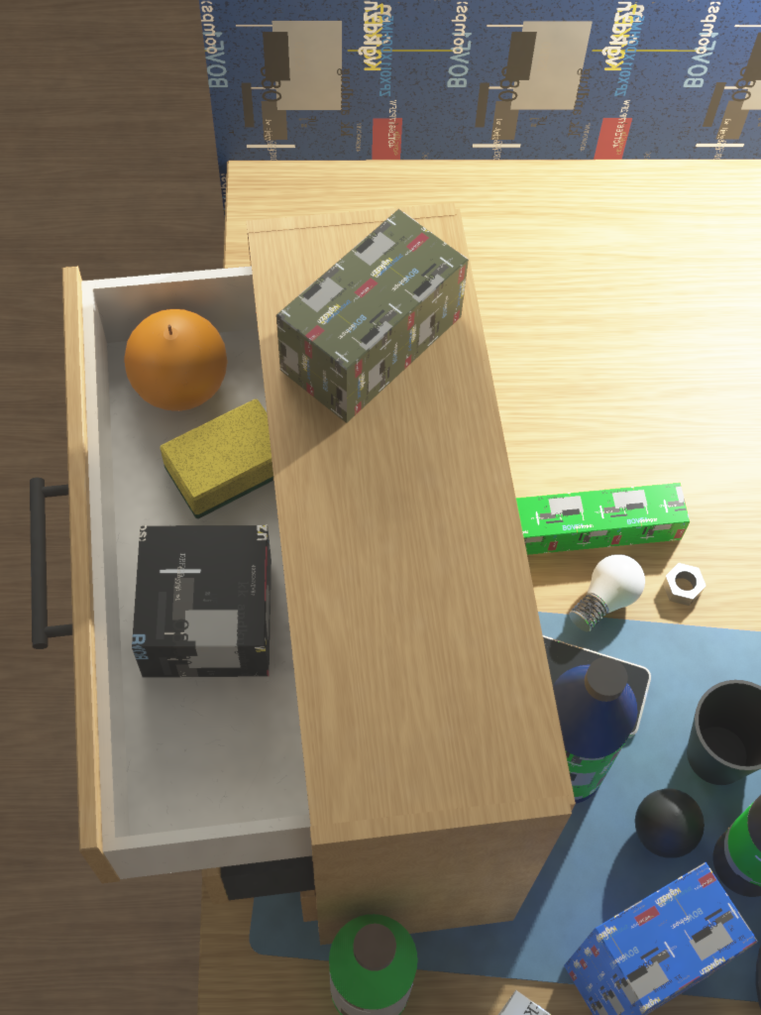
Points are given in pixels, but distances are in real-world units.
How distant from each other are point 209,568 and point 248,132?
2.216 feet

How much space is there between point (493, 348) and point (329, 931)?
0.614 metres

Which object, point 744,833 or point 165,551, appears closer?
point 165,551

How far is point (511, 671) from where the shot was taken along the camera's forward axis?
2.978 ft

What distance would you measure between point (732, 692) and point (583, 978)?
0.884ft

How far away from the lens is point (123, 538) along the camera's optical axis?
1.061 m

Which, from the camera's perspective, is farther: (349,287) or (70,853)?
(70,853)

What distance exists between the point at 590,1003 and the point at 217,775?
1.247 feet

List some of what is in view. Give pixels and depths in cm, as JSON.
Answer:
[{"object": "cup", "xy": [726, 733], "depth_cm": 123.9}]

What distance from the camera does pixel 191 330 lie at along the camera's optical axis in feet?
3.493

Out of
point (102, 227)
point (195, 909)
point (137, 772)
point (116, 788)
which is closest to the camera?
point (116, 788)

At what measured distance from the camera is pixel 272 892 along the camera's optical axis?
3.424 feet

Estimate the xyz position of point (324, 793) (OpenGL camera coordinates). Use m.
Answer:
(-0.035, -0.177, -0.868)

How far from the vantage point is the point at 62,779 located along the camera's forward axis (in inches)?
84.58

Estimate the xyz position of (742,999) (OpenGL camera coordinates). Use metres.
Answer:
(0.295, -0.401, -1.139)

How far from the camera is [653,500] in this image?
4.291 ft

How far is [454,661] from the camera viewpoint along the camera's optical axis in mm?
910

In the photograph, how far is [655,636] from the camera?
1284 mm
